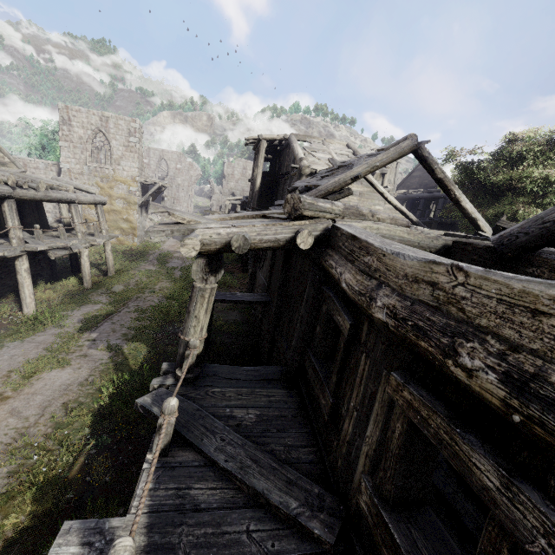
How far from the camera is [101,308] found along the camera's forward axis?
12.7m

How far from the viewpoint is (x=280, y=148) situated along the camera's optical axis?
24.4m

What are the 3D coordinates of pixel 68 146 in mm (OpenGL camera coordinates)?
(-17841, 11118, -23641)

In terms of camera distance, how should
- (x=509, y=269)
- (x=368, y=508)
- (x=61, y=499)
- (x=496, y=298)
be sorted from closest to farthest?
1. (x=496, y=298)
2. (x=368, y=508)
3. (x=509, y=269)
4. (x=61, y=499)

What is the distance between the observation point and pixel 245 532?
2.84 meters

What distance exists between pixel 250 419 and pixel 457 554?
9.48ft

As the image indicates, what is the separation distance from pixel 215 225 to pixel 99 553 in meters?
4.60

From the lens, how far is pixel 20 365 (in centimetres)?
796

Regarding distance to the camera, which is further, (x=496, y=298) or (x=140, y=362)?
(x=140, y=362)

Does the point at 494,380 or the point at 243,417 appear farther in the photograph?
the point at 243,417

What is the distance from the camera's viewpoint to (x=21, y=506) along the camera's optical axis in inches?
179

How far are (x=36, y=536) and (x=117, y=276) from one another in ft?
51.6

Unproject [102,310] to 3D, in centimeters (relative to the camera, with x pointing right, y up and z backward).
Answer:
(-773, -148, -1228)

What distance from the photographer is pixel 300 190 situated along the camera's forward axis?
11.7 metres

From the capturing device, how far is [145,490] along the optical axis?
2.68 m

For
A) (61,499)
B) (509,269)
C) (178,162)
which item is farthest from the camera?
(178,162)

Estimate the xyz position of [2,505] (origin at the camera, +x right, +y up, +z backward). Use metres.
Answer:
(-4.51, -3.73, -4.55)

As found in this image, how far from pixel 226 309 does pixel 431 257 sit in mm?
12920

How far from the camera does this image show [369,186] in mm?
14641

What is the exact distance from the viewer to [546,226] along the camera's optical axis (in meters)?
3.72

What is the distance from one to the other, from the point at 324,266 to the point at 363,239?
1.27 metres

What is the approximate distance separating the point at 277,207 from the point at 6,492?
12.0 m
